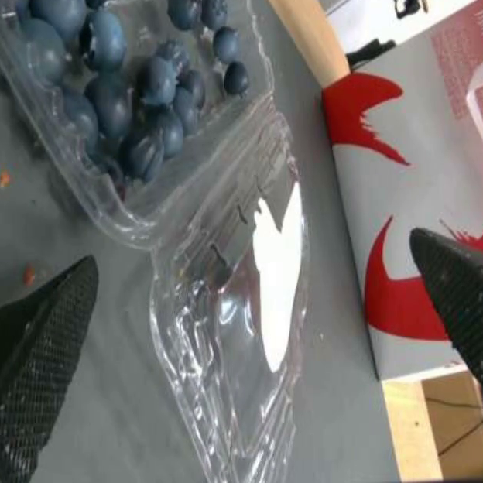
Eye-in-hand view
Input: Is the blueberry at (103, 45)'s width bigger than 40 mm? Answer yes or no.
Output: no
Input: Compute the depth of the blueberry at (103, 45) in camera coordinates. (in mm)
Output: about 152 mm
